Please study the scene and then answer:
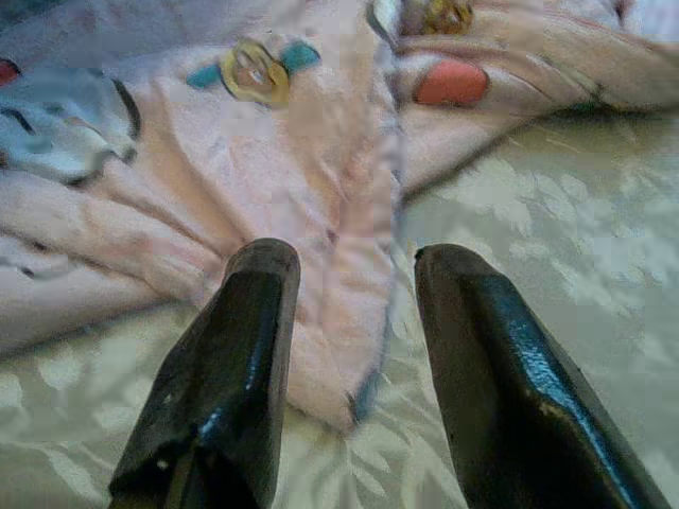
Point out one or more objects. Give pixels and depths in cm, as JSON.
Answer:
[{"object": "grey floral bedsheet", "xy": [532, 243], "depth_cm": 36.3}, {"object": "pink hem", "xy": [351, 318], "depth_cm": 28.7}]

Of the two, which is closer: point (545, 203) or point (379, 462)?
point (379, 462)

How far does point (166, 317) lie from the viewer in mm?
294

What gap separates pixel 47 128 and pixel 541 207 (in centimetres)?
42.3

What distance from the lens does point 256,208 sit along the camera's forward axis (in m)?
0.311

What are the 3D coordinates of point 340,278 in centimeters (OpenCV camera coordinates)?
(0.2, 1.9, 30.4)

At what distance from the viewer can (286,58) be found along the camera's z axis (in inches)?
15.47

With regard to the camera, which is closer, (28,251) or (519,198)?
(28,251)

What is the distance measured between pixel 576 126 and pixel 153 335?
0.464m

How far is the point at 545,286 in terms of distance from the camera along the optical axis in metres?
0.338

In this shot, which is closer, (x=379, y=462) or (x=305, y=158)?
(x=379, y=462)

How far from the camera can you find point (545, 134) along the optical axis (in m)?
0.448

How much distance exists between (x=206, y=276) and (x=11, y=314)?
11.5 centimetres

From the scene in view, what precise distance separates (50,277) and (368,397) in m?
0.217

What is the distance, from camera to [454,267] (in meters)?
0.083

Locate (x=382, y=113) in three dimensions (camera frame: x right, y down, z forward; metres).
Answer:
(0.038, -0.114, 0.352)

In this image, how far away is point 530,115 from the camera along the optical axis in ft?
1.430

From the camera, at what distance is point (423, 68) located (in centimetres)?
40.1
